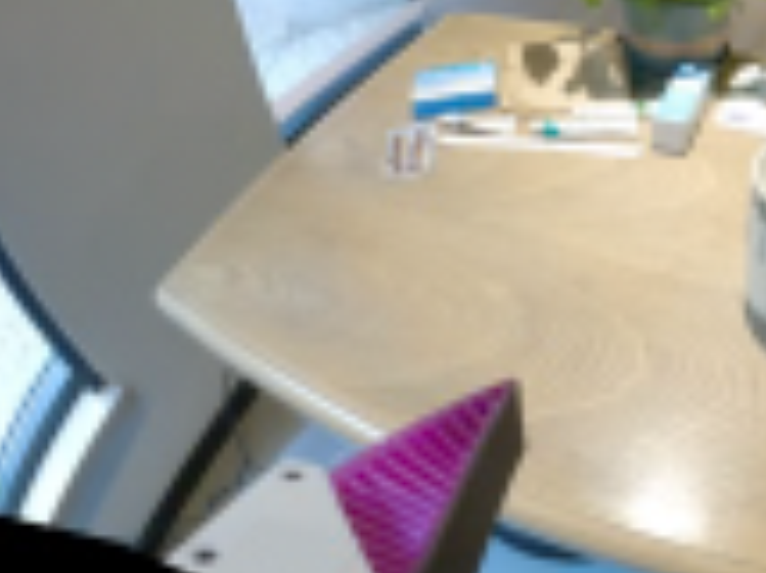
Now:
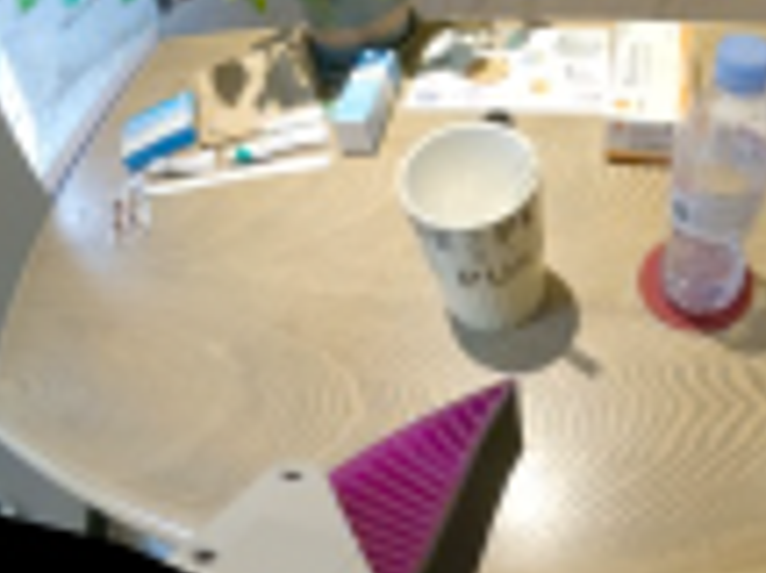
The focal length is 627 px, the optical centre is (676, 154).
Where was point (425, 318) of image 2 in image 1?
[721, 304]
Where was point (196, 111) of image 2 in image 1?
[499, 79]
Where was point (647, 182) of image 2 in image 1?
out of view
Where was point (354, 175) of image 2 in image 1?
[662, 170]
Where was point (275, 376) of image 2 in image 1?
[560, 324]
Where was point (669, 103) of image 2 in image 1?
out of view
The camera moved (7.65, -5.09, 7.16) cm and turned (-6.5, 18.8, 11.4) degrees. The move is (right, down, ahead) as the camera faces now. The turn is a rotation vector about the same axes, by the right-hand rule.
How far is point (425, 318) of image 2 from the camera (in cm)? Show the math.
Same point in image 1: (721, 304)
Lens distortion: too large to triangulate
Estimated depth ≈ 43.1 cm
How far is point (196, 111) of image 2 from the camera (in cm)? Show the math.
Same point in image 1: (499, 79)
Lens distortion: too large to triangulate
Estimated depth ≈ 53.9 cm
